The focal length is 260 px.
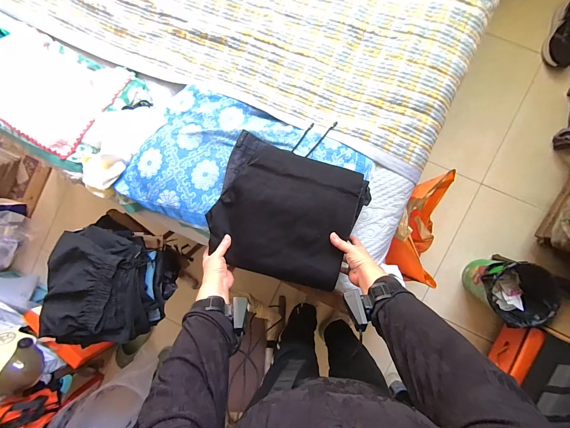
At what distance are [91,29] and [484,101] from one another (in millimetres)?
1526

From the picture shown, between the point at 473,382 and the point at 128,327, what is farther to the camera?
the point at 128,327

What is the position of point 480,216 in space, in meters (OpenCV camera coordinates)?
(0.854, 0.009, 1.146)

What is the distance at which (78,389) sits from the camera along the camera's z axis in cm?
116.5

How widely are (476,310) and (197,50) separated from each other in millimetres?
1449

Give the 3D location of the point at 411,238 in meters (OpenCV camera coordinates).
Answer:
(0.384, 0.074, 0.795)

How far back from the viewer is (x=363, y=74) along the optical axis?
741 mm

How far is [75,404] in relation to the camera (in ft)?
3.968

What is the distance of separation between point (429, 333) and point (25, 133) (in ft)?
3.427

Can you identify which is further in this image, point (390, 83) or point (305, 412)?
point (390, 83)

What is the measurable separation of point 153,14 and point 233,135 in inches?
19.81

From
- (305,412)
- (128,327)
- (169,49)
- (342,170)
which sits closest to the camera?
(305,412)

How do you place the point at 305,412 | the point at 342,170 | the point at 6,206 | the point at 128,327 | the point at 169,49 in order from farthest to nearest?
the point at 6,206 → the point at 169,49 → the point at 128,327 → the point at 342,170 → the point at 305,412

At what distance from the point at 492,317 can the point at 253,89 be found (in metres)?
1.291

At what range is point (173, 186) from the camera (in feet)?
2.217

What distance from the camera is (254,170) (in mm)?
625

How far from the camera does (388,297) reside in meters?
0.460

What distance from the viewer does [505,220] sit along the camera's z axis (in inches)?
44.42

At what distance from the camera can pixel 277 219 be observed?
616mm

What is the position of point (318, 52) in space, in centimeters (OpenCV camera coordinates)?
(9.7, -46.7, 75.5)

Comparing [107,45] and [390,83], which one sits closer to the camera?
[390,83]

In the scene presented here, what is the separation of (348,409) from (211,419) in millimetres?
179

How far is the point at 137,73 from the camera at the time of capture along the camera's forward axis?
2.638 feet
